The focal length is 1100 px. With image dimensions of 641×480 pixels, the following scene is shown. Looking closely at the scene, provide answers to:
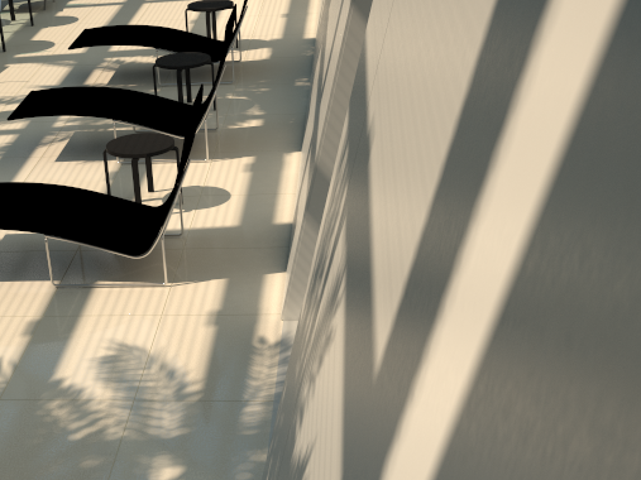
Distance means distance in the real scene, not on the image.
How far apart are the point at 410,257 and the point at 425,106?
0.38 m

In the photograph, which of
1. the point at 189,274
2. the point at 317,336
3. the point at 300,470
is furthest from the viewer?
the point at 189,274

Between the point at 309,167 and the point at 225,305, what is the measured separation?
3.53 feet

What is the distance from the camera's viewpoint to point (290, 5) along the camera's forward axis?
643 inches

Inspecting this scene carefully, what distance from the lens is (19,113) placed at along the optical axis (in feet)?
33.9

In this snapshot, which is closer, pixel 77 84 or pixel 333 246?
pixel 333 246

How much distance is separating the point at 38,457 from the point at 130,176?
4.57m

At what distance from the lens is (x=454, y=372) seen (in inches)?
54.4

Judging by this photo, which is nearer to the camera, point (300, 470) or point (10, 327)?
point (300, 470)

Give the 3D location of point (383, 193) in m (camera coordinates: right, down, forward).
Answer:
(0.14, -0.10, 2.66)

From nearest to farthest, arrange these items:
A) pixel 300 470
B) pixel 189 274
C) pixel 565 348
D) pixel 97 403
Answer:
pixel 565 348 < pixel 300 470 < pixel 97 403 < pixel 189 274

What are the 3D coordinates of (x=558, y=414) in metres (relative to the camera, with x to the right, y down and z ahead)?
(0.20, 0.14, 0.93)

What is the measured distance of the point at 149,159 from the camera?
9518 mm

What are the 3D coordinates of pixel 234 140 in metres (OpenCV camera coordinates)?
(-0.82, -0.91, 10.86)

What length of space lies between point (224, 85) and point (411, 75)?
33.5 ft

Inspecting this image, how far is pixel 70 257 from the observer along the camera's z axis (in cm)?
837

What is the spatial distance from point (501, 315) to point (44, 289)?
6962 millimetres

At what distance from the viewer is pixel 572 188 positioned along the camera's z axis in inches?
41.9

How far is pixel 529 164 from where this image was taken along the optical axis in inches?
49.6

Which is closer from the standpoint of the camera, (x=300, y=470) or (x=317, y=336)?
(x=300, y=470)

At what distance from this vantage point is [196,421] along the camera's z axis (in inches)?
242

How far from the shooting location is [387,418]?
1826mm

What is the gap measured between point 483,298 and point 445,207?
0.43 meters
